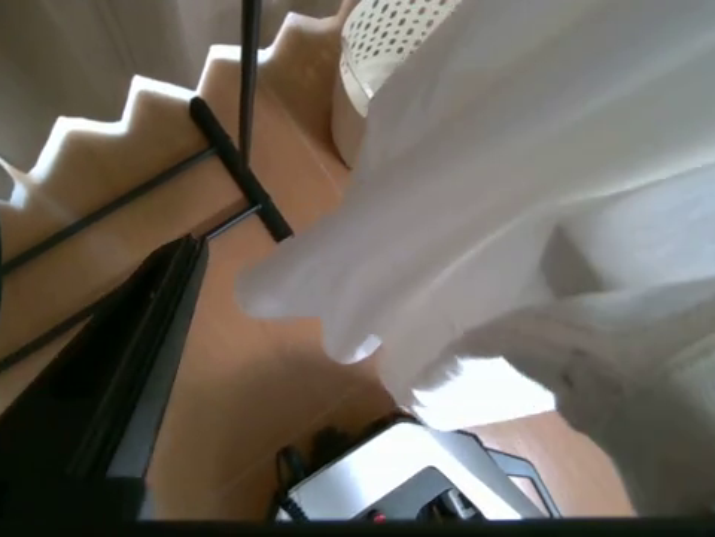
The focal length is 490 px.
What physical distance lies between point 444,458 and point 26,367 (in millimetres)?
834

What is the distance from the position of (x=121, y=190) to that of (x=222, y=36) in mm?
412

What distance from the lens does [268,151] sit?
3.755 feet

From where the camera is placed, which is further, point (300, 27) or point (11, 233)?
point (300, 27)

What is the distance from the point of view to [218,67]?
1146 mm

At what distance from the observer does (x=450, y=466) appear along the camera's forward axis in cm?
85.0

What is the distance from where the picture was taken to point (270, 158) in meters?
1.143

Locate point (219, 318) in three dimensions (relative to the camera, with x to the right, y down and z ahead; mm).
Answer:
(-305, 110, 1061)

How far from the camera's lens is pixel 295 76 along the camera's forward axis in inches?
47.01

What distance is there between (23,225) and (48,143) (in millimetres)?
187

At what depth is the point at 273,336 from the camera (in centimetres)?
108.3

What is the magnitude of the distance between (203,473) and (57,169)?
2.351ft

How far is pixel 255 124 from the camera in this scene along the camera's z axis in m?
1.146

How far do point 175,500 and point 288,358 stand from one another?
1.190 feet

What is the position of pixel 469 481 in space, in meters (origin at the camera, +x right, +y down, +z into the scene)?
(0.195, 0.371, 0.851)

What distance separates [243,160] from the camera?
40.32 inches

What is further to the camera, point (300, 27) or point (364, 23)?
point (300, 27)

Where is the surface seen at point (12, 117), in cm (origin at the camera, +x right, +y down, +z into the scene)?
(-62.3, -27.3, 84.6)

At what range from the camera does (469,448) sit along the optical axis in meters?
0.868

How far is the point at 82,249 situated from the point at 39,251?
8.1 centimetres
